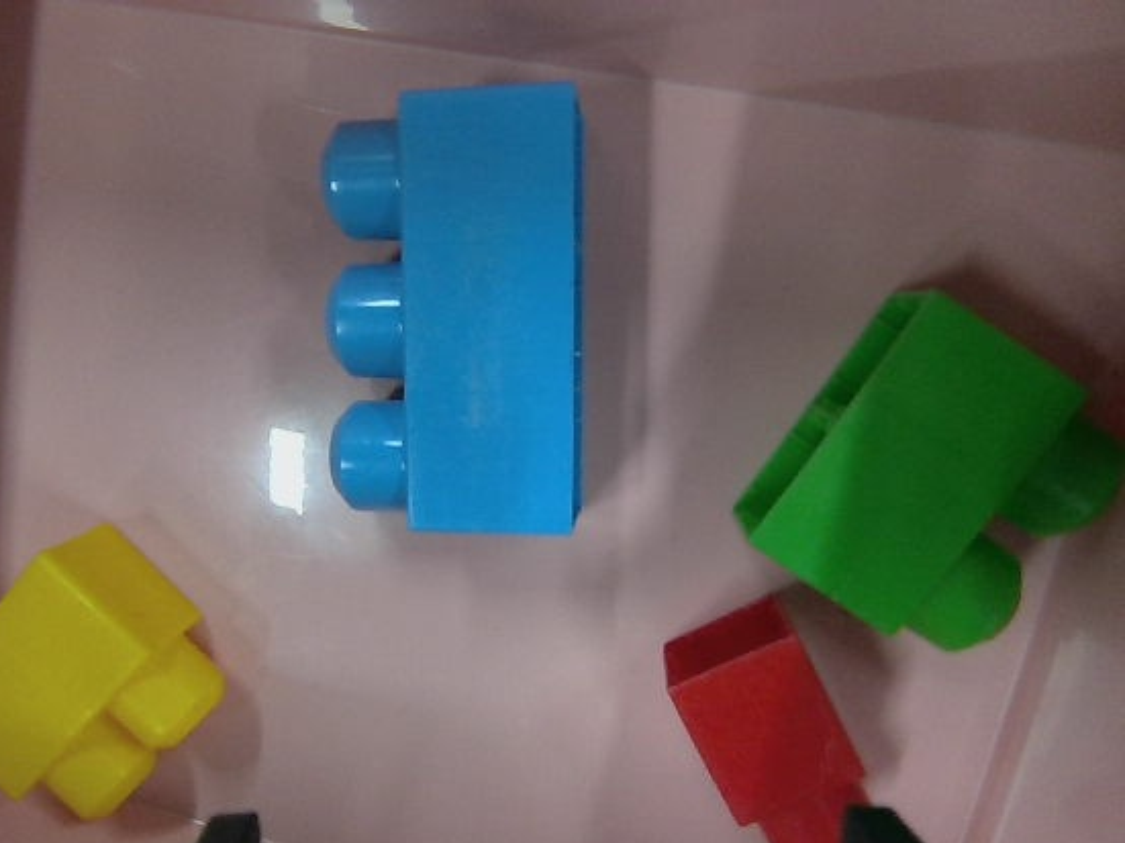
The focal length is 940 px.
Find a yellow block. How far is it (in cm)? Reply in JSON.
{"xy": [78, 678], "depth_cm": 24.2}
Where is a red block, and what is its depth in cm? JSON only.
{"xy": [750, 699], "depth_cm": 21.4}
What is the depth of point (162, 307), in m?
0.251
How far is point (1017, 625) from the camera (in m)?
0.228
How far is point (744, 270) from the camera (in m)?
0.224
